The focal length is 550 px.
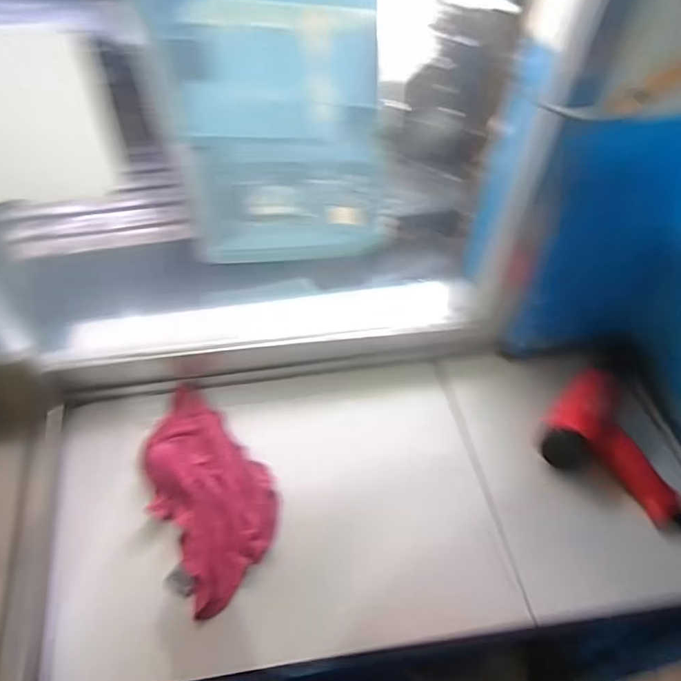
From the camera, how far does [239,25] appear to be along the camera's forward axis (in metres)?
0.508

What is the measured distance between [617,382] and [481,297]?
255 millimetres

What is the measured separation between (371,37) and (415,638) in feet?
2.129

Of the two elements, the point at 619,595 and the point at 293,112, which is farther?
the point at 619,595

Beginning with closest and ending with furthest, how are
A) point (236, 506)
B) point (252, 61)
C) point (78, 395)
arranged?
point (252, 61) → point (236, 506) → point (78, 395)

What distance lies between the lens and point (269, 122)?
59.0 cm

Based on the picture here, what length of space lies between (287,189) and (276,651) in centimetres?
53.9

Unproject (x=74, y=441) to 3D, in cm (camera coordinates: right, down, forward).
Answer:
(-38.2, 14.7, 76.1)

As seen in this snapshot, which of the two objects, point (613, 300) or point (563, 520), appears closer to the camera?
point (563, 520)

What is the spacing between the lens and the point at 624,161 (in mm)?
669

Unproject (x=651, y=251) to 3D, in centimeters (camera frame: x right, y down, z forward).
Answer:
(40.8, -11.2, 75.3)

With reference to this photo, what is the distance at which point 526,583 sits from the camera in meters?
0.651

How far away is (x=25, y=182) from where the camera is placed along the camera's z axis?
682mm

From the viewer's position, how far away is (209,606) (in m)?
0.611

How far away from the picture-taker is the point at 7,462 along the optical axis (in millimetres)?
701

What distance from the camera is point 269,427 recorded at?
78.9 cm

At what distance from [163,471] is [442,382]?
1.434ft

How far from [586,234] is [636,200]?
0.069 meters

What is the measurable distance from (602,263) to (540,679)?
3.389 ft

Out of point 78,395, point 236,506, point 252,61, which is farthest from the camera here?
point 78,395

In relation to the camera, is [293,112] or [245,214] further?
[245,214]

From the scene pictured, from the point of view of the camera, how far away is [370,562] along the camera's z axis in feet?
2.224

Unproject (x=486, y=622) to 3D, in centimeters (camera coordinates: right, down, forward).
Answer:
(17.7, 34.5, 63.5)
